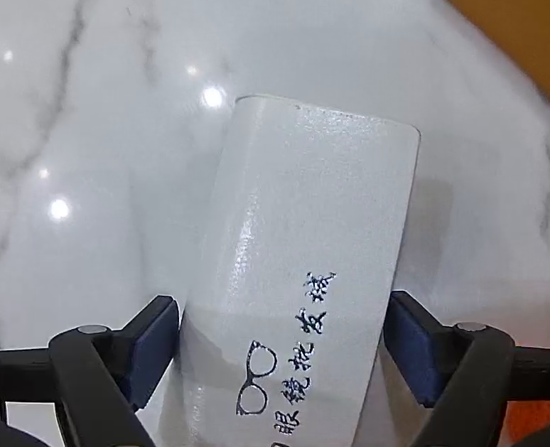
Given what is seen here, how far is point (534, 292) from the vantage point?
174 millimetres

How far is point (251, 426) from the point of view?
5.24 inches

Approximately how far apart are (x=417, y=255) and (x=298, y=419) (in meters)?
0.08

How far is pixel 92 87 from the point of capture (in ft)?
0.78

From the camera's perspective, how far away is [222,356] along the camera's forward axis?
134mm

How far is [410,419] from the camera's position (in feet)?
0.55

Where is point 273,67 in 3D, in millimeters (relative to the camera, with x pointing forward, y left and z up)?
(224, 1, 68)

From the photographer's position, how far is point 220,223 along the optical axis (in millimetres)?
137

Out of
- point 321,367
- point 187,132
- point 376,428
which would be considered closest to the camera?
point 321,367

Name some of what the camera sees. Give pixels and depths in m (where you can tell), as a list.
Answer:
- marble table (35, 131): 0.235 m
- white glasses case (305, 244)

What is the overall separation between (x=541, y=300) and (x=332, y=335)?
9.1cm

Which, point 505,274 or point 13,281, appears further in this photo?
point 13,281

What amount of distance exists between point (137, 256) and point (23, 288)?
0.183ft

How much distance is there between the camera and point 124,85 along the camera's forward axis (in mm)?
235

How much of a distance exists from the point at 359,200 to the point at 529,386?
0.214 feet

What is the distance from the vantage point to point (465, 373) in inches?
3.34

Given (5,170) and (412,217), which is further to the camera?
(5,170)

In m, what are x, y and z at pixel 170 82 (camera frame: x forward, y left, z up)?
(0.231, 0.048, 0.063)
